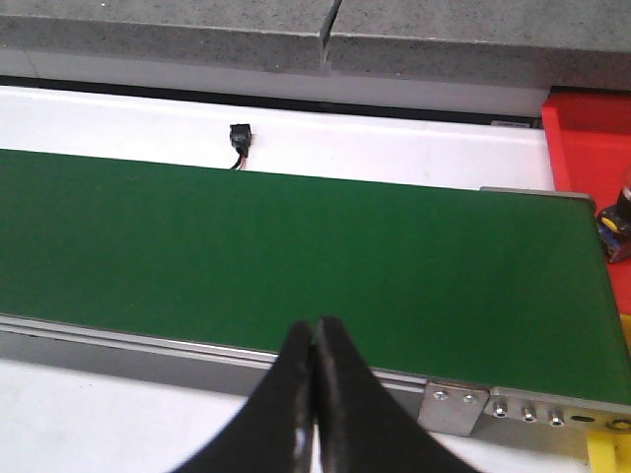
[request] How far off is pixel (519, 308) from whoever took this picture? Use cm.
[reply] 29.1 cm
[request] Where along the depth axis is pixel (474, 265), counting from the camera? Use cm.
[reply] 31.3 cm
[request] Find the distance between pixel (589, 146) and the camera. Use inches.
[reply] 18.8 in
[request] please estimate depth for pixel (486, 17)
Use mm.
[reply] 468 mm
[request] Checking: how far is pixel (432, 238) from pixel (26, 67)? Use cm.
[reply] 53.9 cm
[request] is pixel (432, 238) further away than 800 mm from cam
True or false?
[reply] false
